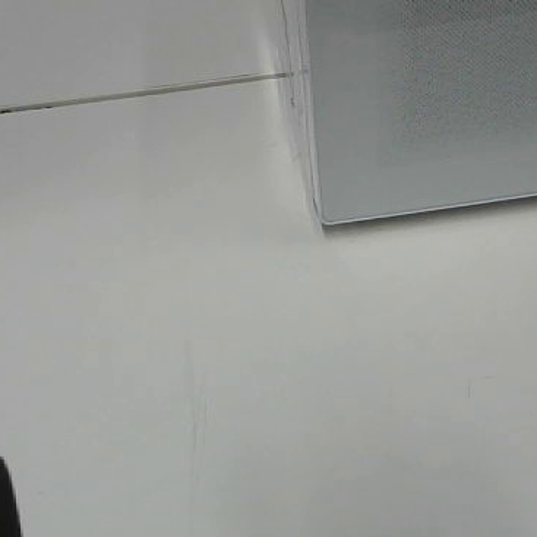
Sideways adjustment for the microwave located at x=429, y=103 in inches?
3.3 in to the right.
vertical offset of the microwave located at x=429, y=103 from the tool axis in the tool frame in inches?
1.5 in up.
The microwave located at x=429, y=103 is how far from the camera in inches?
~18.2 in.
